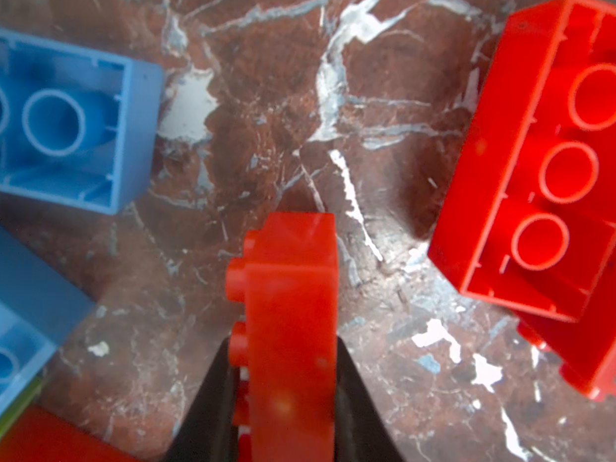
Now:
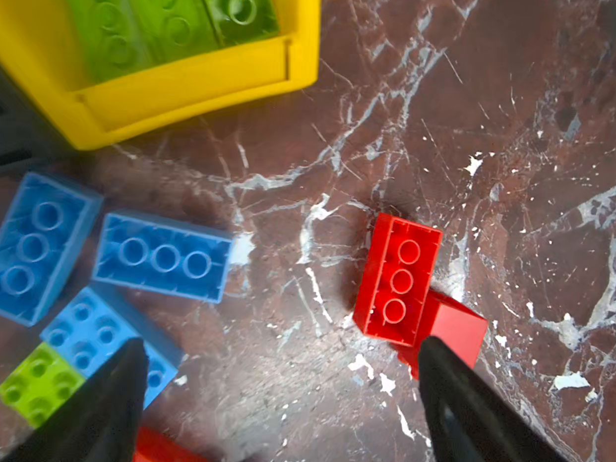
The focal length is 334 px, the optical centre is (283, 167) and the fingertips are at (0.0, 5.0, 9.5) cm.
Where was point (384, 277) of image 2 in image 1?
[524, 162]
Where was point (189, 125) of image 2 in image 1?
out of view
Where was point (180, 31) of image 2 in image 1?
out of view
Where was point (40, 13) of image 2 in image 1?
out of view
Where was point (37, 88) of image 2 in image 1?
out of view
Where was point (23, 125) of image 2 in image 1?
out of view
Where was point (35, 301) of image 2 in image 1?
out of view
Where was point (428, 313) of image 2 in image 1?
out of view
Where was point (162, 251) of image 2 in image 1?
out of view
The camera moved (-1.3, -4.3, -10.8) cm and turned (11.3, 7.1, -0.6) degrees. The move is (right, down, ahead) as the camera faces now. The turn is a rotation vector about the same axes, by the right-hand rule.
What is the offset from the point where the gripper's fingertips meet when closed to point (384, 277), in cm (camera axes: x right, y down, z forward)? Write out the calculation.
Match in image 1: (524, 162)
Lens distortion: small
With the camera's turn undone = (524, 162) rotated by (-11.3, -7.1, 0.6) degrees = (469, 229)
Shift in x = 469 − 384 = 85 px
Pixels from centre = 469 − 283 = 186 px
Depth = (focal length × move right − pixels from centre × move ahead) ÷ shift = (334 × (-1.3) − 186 × (-10.8)) ÷ 85 = (-434.2 − (-2008.8)) ÷ 85 = 1574.6 ÷ 85 = 18.5 cm
Right of the camera ≈ 5.6 cm
Down from the camera ≈ 5.7 cm
From the fingertips = (right, down, depth) − fingertips = (5.6, 5.7, 18.5) − (0.0, 5.0, 9.5) = (5.6, 0.7, 9.0) cm
If I closed now, would that point be between the fingertips? no
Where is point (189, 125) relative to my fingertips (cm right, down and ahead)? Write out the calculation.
Match in image 1: out of view, so can't triangulate
Depth by eye ≈ 19.2 cm
Right of the camera ≈ -5.4 cm
Down from the camera ≈ -2.2 cm
From the fingertips = (right, down, depth) − fingertips = (-5.4, -2.2, 19.2) − (0.0, 5.0, 9.5) = (-5.4, -7.2, 9.7) cm
If I closed now, would that point be between the fingertips? no
